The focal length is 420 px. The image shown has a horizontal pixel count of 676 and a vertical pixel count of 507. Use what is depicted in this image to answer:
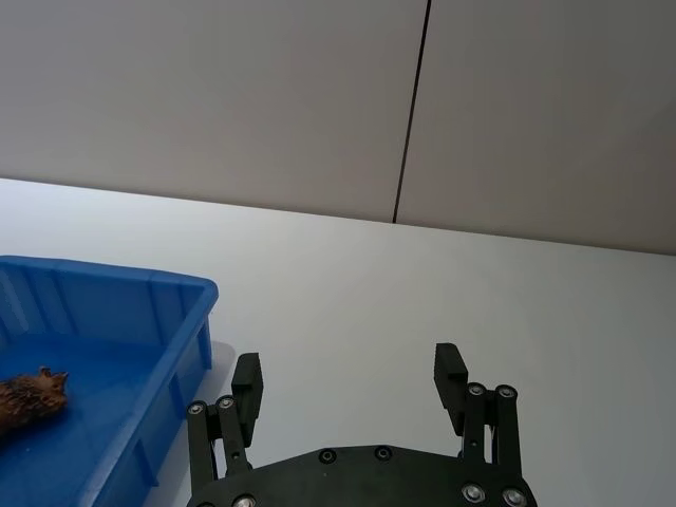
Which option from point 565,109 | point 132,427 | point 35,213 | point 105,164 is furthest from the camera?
point 105,164

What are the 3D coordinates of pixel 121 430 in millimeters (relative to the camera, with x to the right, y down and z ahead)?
(-108, 89, 209)

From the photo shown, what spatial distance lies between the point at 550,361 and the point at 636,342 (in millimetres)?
107

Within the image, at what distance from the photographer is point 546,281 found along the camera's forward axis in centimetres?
48.0

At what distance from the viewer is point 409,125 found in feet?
1.644

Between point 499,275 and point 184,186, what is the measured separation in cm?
42.3

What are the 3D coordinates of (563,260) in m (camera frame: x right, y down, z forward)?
(0.284, 0.008, 0.516)

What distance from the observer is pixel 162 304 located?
315 millimetres

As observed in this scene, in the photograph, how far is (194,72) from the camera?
0.486 m

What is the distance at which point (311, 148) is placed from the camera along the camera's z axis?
52.6 cm

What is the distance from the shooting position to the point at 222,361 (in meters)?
0.342

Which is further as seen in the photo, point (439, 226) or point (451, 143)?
point (439, 226)

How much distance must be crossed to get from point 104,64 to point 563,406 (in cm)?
59.9

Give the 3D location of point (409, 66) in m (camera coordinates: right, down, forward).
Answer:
(0.082, -0.210, 0.461)

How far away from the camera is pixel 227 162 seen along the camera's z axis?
545mm

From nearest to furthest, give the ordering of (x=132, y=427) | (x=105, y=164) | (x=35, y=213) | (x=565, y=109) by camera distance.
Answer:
(x=132, y=427)
(x=565, y=109)
(x=35, y=213)
(x=105, y=164)

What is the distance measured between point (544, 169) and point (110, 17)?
1.749 feet

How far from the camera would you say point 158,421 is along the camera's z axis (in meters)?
0.248

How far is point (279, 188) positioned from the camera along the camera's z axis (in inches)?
22.08

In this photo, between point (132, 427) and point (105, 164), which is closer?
point (132, 427)

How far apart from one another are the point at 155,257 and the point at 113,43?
25.4 centimetres

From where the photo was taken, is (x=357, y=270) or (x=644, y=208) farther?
(x=644, y=208)

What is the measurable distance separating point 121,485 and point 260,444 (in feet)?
0.319
